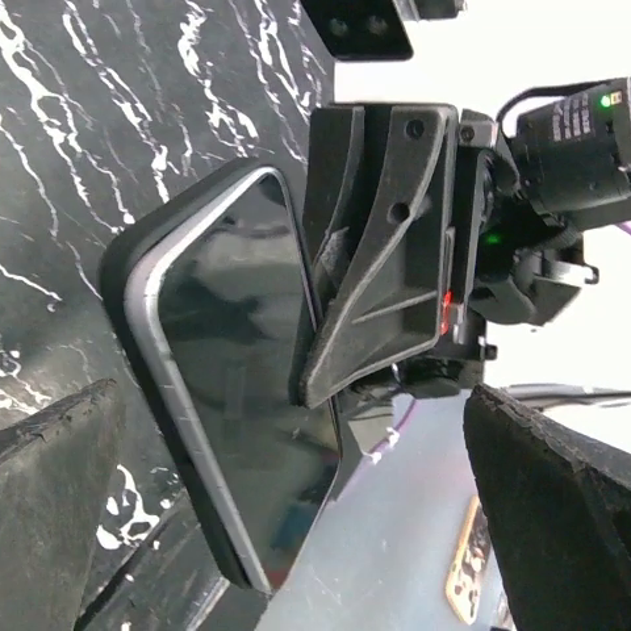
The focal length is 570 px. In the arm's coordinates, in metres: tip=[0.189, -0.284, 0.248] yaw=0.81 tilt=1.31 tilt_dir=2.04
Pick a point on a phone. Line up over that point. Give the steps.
Phone: at (228, 381)
Spot straight below the gripper: (218, 397)
Offset right in the image ≈ 0.003 m
Offset up in the image ≈ 0.004 m
Image right, in the arm's axes = (cos(yaw), sin(yaw)) = (cos(0.81), sin(0.81)) = (0.689, 0.724)
Image up, in the arm's axes = (-sin(yaw), cos(yaw)) = (-0.724, 0.689)
Move = offset right × image right + offset up × image up = 0.003 × (0.689, 0.724) + 0.004 × (-0.724, 0.689) = (-0.001, 0.005) m
Goal = tip + move = (0.189, -0.284) + (-0.001, 0.005) = (0.188, -0.279) m
Length of the move = √((-0.001)² + 0.005²) = 0.005 m
Already lined up (within 0.02 m)? 0.005 < 0.02, so yes
